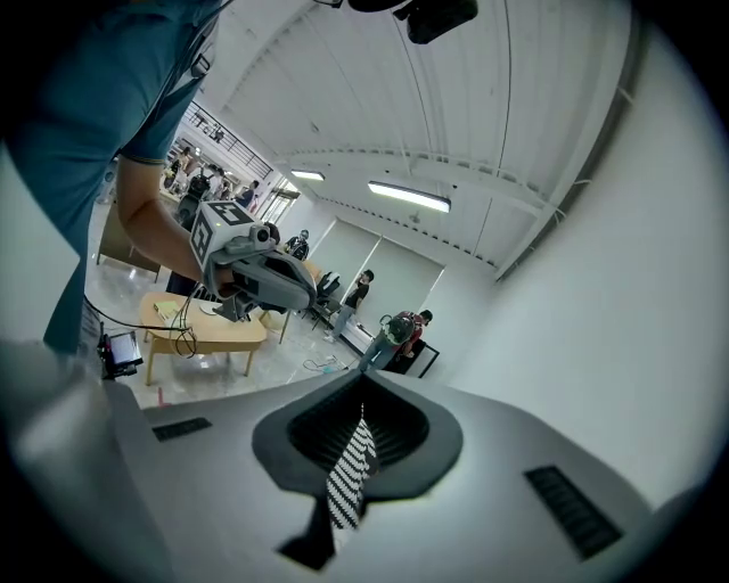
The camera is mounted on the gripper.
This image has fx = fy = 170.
How far is the point at (399, 219) from me, looking through this camera?
A) 3.5 m B) 2.3 m C) 1.0 m D) 1.6 m
A) 3.5 m
Check whether the point at (365, 349) lies at a greater depth than the point at (244, 382).
A) No B) Yes
B) Yes
What is the direct line distance between the point at (244, 382) and the point at (357, 354)?
A) 2.4 m B) 5.1 m
A) 2.4 m
